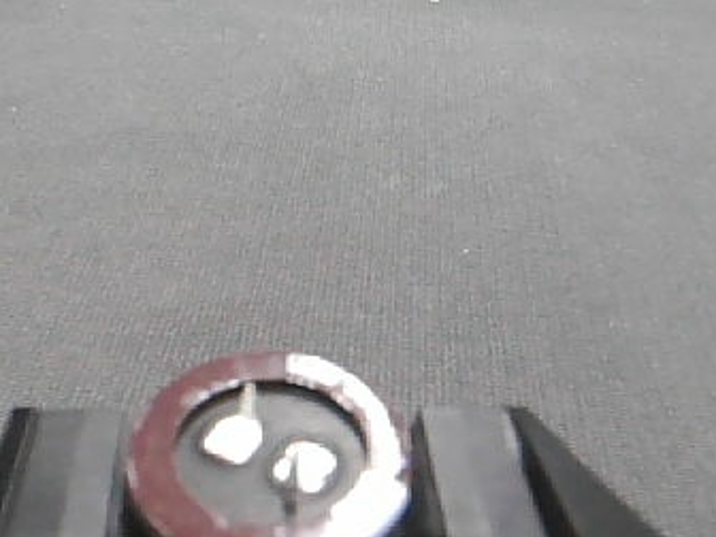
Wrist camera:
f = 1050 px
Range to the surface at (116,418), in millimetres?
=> The depth is 105 mm.
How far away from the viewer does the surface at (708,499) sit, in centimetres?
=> I'd say 29.7 cm.
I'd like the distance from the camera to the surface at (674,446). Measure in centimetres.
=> I'd estimate 31.4 cm.
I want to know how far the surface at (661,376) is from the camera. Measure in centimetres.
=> Roughly 33.9 cm from the viewpoint.
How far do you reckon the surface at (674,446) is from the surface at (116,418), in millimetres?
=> Somewhere around 239 mm.
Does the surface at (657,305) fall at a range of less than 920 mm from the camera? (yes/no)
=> yes
